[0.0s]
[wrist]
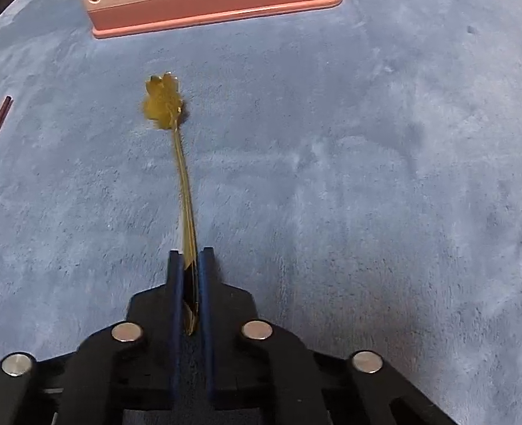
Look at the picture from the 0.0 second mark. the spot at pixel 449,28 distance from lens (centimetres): 18.2
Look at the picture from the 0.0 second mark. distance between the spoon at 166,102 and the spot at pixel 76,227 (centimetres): 7.1
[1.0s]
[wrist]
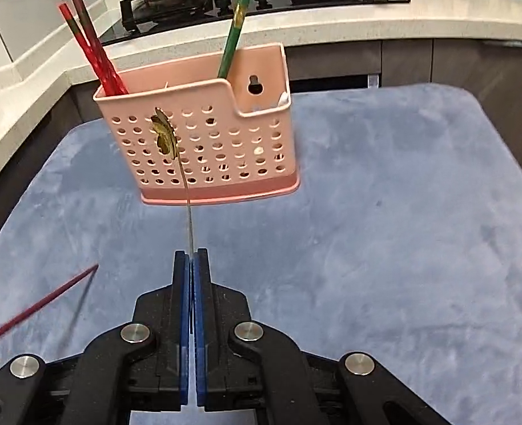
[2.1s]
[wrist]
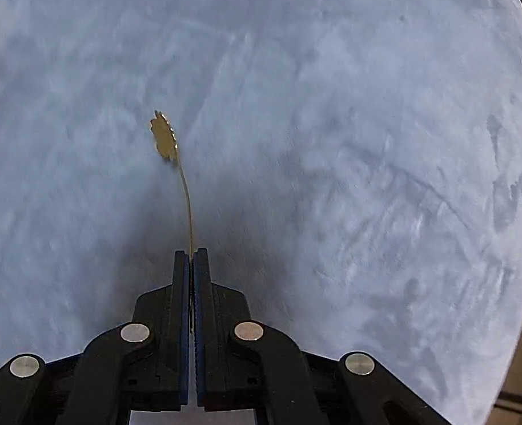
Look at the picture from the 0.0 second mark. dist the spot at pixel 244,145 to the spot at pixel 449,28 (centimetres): 16.0
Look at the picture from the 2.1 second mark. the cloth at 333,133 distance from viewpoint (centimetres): 22.7
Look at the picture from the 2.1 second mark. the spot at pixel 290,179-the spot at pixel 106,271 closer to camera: spot at pixel 106,271
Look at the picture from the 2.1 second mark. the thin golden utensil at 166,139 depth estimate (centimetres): 20.2
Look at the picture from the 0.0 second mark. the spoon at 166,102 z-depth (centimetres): 15.4
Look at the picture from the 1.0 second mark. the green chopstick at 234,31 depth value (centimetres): 30.1
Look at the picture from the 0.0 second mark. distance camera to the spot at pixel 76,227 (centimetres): 14.2
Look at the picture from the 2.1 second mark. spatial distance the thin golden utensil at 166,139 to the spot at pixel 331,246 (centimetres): 11.9
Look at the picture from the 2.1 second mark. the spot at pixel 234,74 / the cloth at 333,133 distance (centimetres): 7.6
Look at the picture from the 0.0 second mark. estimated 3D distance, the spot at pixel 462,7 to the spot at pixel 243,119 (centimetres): 18.9
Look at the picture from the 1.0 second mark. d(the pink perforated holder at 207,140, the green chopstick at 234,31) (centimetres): 10.8
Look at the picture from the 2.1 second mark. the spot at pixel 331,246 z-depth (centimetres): 21.6
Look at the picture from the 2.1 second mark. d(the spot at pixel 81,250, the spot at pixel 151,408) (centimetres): 14.2
